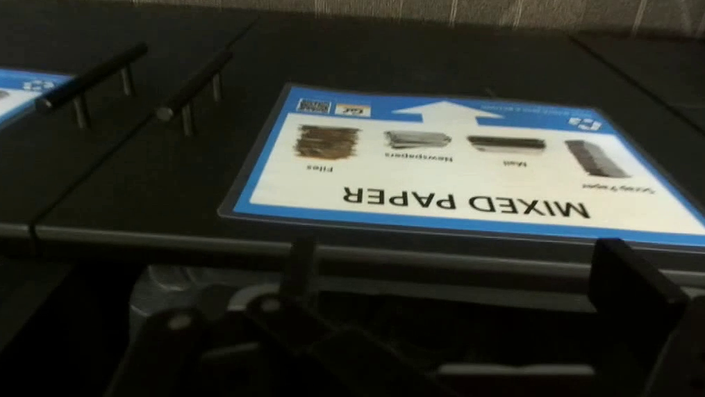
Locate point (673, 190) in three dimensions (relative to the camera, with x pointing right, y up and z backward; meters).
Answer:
(0.213, 0.005, -0.336)

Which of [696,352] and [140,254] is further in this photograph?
[140,254]

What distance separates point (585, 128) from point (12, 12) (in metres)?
0.733

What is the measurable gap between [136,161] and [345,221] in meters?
0.148

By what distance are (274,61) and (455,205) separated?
32.5cm

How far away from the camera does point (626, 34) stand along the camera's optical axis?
82.7 cm

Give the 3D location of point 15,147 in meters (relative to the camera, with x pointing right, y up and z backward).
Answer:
(-0.222, 0.034, -0.339)

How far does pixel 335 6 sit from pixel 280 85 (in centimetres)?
41.1

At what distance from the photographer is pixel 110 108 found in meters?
0.406

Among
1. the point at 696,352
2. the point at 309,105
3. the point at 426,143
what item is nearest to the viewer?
the point at 696,352

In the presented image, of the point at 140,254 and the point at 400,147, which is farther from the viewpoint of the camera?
the point at 400,147

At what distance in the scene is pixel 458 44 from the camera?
2.177ft

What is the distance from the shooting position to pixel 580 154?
1.243 ft

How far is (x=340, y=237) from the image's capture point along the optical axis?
27.3 centimetres

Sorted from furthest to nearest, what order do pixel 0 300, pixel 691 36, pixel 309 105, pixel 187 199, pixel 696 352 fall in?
pixel 691 36, pixel 309 105, pixel 187 199, pixel 0 300, pixel 696 352

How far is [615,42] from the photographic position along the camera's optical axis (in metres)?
0.748

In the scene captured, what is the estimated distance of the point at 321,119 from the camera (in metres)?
0.409

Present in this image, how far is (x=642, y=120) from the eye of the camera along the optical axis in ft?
1.484

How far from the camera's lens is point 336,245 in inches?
10.56

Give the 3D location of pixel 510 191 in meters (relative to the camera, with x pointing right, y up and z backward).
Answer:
(0.101, 0.005, -0.323)

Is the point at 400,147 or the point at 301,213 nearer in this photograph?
the point at 301,213

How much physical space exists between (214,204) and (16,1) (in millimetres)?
699
